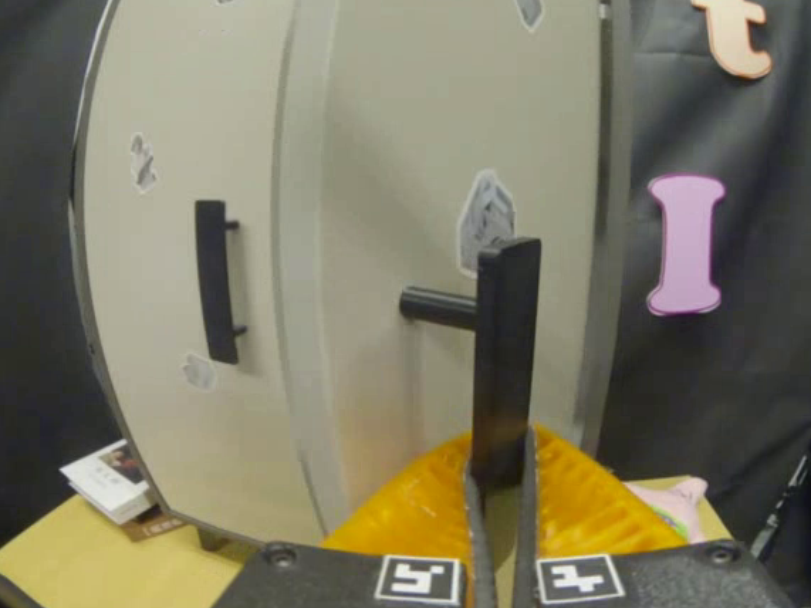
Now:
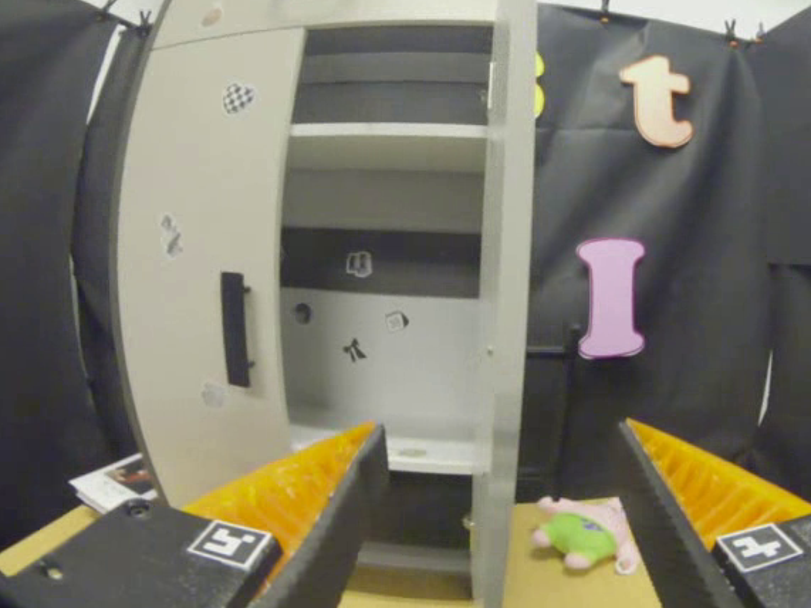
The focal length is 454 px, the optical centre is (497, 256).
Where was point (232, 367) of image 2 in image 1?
[213, 331]
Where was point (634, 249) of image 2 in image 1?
[713, 188]
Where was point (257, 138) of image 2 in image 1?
[254, 28]
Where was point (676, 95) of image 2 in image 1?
[752, 25]
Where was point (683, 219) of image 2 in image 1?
[763, 159]
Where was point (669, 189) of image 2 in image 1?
[749, 125]
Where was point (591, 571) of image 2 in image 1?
hidden
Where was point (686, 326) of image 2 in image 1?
[763, 279]
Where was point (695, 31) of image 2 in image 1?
out of view
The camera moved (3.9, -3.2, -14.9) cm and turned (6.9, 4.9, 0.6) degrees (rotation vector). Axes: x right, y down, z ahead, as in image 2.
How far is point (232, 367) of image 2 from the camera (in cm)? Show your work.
In image 1: (213, 331)
Lens distortion: too large to triangulate
Depth ≈ 43.3 cm
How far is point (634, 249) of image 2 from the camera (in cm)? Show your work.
In image 1: (713, 188)
Lens distortion: too large to triangulate
Depth ≈ 104.1 cm
